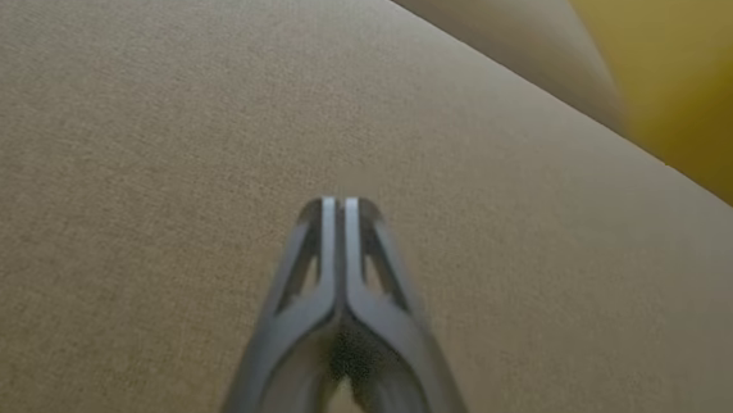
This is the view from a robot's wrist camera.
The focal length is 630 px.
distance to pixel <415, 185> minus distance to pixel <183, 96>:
5.5 cm.
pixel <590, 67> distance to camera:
82.5 cm.
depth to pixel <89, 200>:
20.8 cm.
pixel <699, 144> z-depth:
81.5 cm.
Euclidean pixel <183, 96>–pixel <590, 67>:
68.8 cm.
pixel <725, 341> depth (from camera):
39.8 cm.
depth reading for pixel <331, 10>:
40.2 cm.
